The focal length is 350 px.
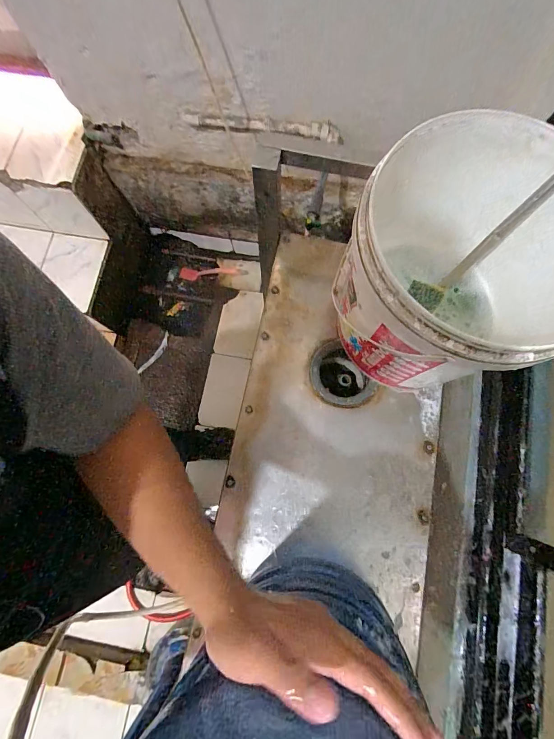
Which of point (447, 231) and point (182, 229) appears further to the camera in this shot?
point (182, 229)

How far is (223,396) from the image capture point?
4.520ft

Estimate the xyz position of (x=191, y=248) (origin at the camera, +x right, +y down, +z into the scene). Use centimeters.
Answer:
(-36.6, -50.7, 151.7)

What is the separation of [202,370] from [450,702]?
46.14 inches

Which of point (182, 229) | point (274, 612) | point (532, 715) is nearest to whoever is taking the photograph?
point (274, 612)

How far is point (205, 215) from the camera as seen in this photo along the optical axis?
4.132 feet

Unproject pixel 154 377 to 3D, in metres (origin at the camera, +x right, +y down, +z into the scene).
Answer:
(-0.478, 0.039, 1.389)

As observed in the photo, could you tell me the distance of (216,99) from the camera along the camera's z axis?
85.6cm

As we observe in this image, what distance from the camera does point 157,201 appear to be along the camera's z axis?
1.24m

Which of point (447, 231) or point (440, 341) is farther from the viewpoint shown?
point (447, 231)

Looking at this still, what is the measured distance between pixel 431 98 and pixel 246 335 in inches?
36.22

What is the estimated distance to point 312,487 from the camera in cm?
61.4

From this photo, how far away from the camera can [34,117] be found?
3.385ft

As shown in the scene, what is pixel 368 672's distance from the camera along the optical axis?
23.1 cm

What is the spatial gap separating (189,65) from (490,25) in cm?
58.8

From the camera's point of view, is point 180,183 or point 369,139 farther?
point 180,183

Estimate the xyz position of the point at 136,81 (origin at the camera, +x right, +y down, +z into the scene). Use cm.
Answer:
(-33.7, -68.9, 86.9)

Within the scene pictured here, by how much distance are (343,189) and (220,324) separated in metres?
0.67

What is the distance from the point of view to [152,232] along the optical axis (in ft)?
4.65

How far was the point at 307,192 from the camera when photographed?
1.08 m

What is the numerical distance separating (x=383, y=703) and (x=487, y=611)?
1.526 feet

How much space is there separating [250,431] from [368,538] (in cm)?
27.9

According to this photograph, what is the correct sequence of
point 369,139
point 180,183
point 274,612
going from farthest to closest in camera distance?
point 180,183 > point 369,139 > point 274,612
